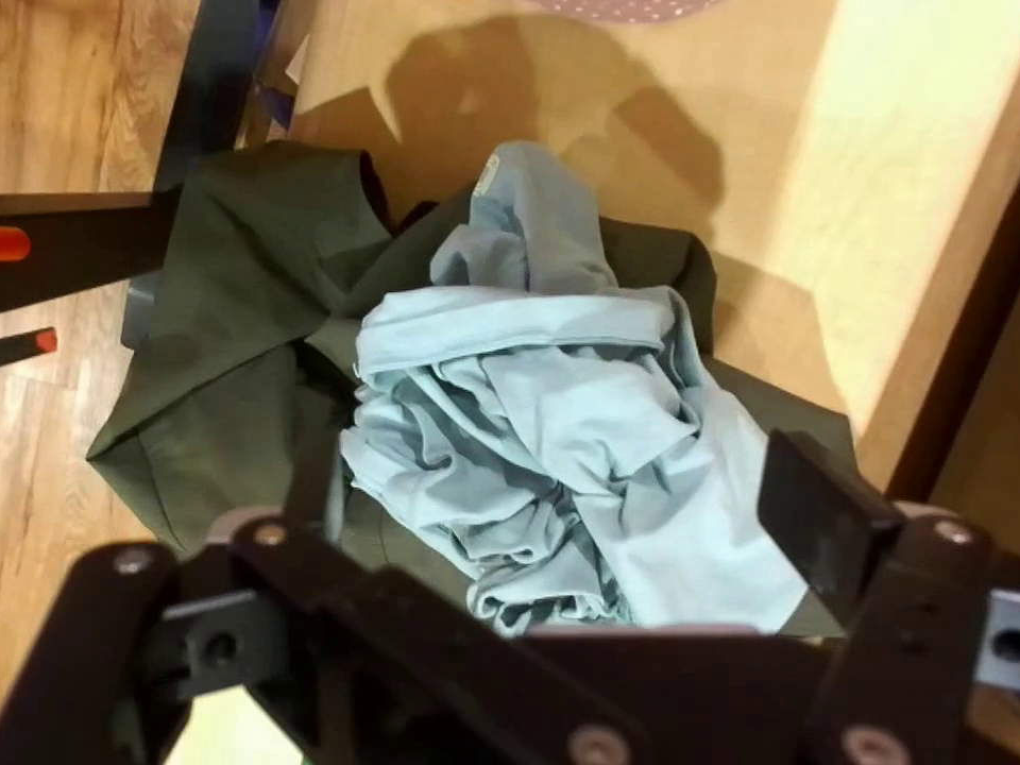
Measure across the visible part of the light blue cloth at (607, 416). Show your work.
Real span ≈ 17.1 cm
Edge pixels: (452, 561), (692, 338)
Span in pixels = √((692 - 452)² + (561 - 338)²) = 328 px
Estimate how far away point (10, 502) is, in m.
1.210
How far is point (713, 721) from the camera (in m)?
0.082
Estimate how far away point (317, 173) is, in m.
0.530
